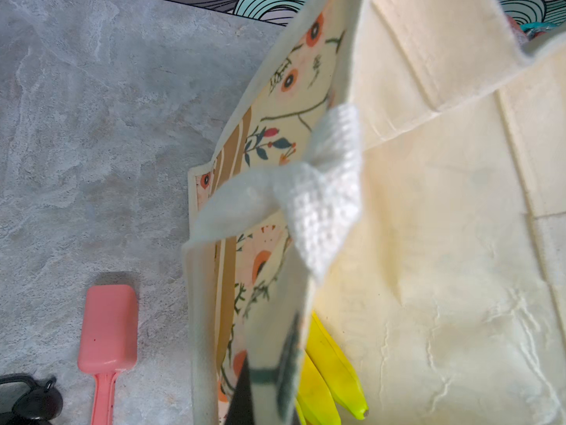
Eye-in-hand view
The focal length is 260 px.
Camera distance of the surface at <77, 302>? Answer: Looks like 25.8 cm.
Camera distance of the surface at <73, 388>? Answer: Looks like 23.6 cm.
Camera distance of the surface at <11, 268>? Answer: Looks like 24.5 cm.
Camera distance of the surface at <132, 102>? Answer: Looks like 34.8 cm.
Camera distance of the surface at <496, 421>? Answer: Looks like 21.2 cm.
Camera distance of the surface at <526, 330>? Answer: Looks like 22.0 cm.
